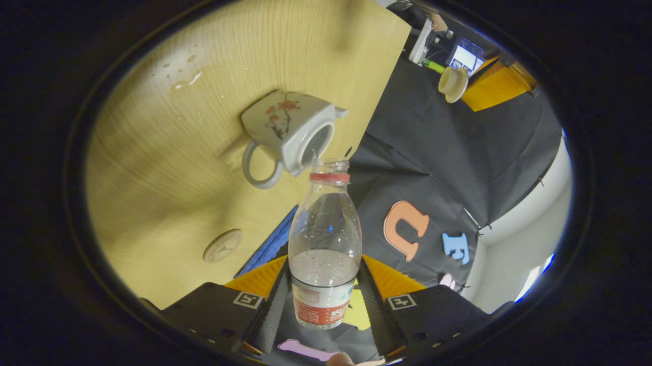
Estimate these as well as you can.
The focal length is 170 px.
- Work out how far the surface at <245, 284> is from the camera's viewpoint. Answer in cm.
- The distance from the camera to the surface at <245, 284> is 8.6 centimeters.
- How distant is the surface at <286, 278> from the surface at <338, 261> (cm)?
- The 3D distance between the surface at <338, 261> and the surface at <286, 278> comes to 4.4 centimeters.
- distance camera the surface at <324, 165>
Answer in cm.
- The z-distance from the camera to the surface at <324, 165> is 11.4 centimeters.
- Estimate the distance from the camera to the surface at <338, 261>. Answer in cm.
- The z-distance from the camera to the surface at <338, 261> is 10.6 centimeters.
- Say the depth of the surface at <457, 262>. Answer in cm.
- The camera sees the surface at <457, 262> at a depth of 62.5 centimeters.
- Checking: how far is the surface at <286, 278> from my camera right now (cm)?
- The camera is separated from the surface at <286, 278> by 11.3 centimeters.
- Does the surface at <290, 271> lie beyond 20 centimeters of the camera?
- Nope
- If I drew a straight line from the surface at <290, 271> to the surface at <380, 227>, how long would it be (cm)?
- The straight-line distance between the surface at <290, 271> and the surface at <380, 227> is 69.8 centimeters.
